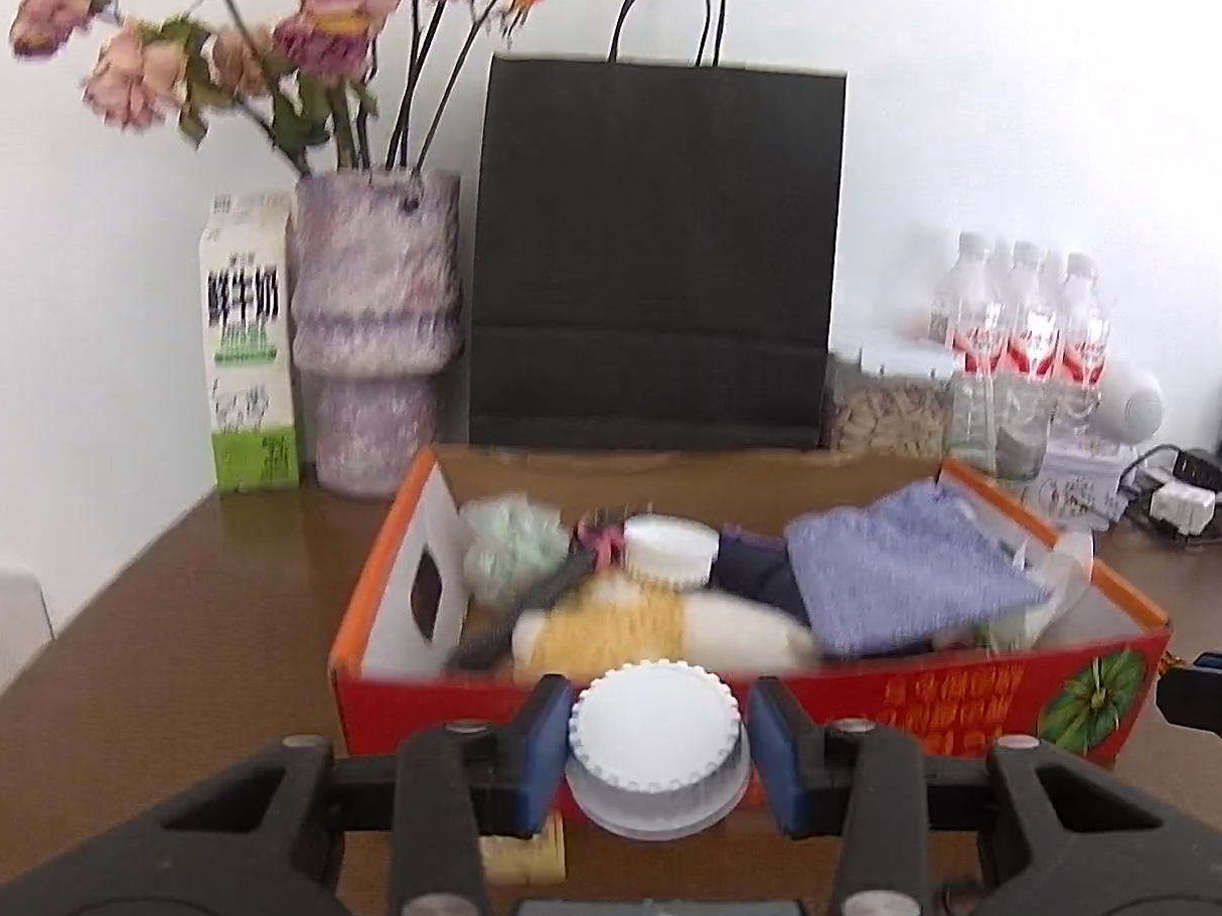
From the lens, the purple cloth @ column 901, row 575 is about 31.7 centimeters away.
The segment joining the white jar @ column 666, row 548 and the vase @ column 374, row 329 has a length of 29.8 centimeters.
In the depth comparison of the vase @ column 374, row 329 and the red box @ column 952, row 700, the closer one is the red box.
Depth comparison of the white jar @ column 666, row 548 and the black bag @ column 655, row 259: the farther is the black bag.
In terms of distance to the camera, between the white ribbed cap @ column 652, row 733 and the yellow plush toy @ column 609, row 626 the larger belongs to the yellow plush toy.
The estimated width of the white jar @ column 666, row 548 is 3.9 centimeters.
